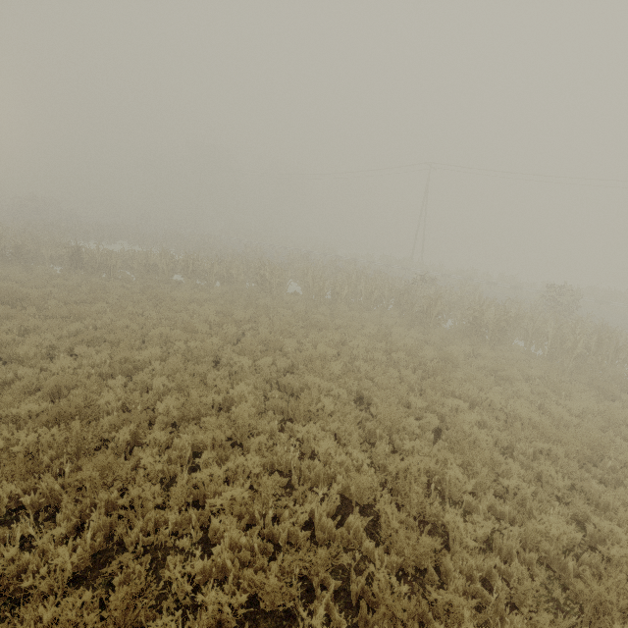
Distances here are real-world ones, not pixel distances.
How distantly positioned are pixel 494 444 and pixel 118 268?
19386 millimetres

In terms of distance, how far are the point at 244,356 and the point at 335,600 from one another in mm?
6535

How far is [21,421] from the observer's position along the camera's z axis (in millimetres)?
5762

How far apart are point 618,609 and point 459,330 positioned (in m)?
11.6

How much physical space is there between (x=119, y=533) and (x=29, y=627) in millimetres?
1166

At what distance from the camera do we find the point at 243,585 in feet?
12.2

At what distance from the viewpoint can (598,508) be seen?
18.5 feet

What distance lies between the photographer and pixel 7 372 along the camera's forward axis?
24.0 ft

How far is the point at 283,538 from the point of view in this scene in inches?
167

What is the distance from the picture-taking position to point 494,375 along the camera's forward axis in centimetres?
1031

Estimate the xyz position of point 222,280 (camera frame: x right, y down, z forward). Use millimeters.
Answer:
(-5364, -1979, 18359)

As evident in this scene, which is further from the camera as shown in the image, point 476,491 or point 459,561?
point 476,491

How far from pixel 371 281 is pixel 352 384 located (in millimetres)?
11991

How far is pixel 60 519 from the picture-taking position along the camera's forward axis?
4.24 m

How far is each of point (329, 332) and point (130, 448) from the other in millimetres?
7939

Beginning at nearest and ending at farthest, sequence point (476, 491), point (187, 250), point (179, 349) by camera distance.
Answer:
point (476, 491) < point (179, 349) < point (187, 250)

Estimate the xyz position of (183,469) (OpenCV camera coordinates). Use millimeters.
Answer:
(-2322, 2757, 5566)

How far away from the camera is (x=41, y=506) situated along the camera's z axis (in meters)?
4.60

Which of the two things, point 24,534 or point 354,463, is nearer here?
point 24,534

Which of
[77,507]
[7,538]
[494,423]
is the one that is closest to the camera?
[7,538]

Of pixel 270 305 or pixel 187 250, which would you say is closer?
pixel 270 305

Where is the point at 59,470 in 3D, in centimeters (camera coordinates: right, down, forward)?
(-417, 256, 514)

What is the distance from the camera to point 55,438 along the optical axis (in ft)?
17.2
